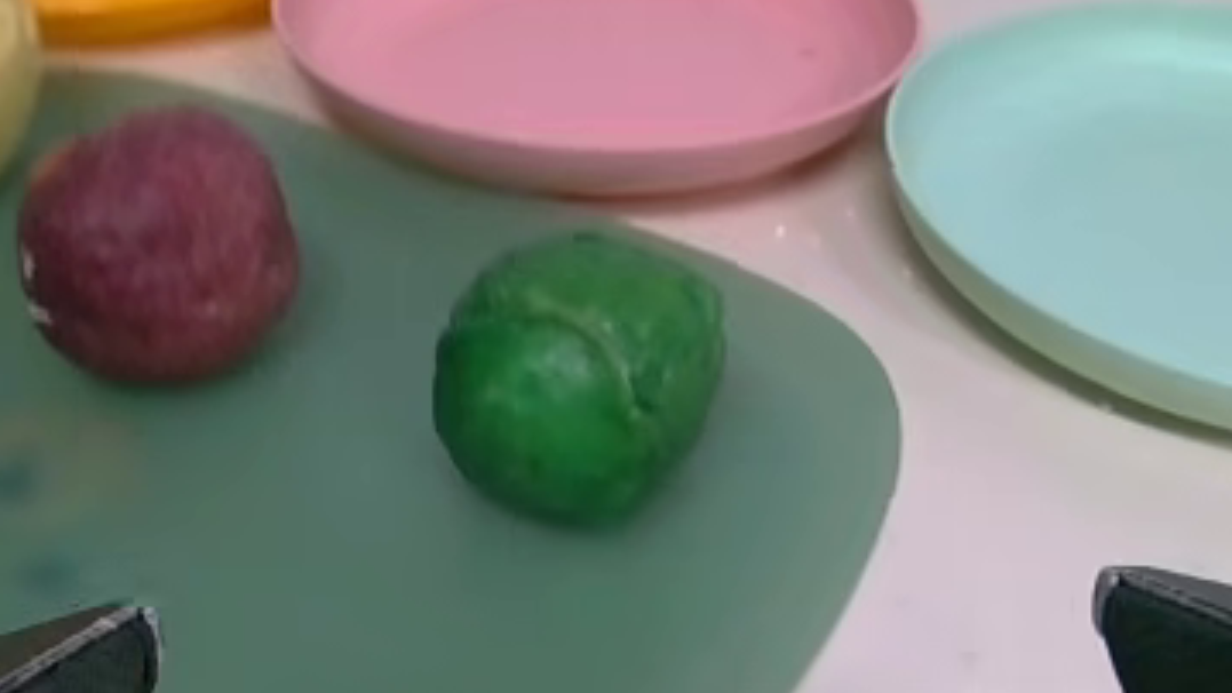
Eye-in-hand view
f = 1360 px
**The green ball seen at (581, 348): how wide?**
Best guess: 4.9 centimeters.

